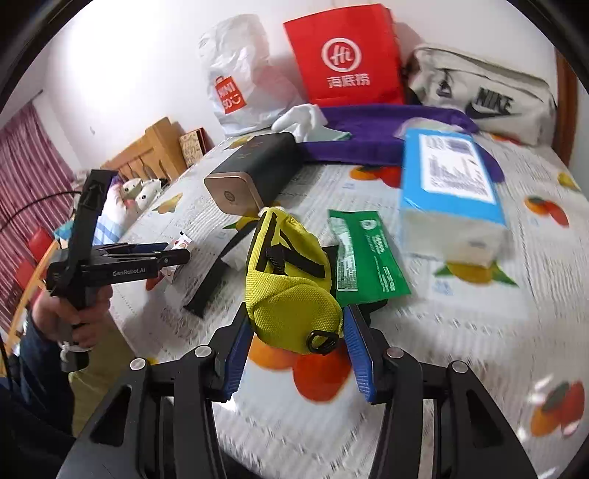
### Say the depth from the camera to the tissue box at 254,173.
0.25 metres or so.

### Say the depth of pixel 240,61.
0.37 metres or so.

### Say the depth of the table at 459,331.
0.13 metres or so.

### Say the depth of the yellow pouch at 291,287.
0.10 metres or so.

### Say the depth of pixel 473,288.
0.14 metres or so.

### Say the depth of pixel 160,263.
0.21 metres or so.

